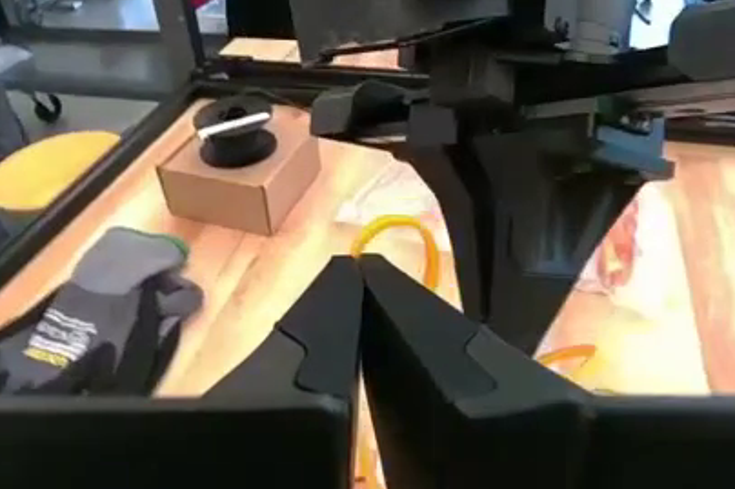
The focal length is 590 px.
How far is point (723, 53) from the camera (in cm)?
11.8
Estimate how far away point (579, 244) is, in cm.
17.8
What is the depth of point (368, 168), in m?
0.562
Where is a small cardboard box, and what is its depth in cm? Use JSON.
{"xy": [244, 197], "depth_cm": 47.8}
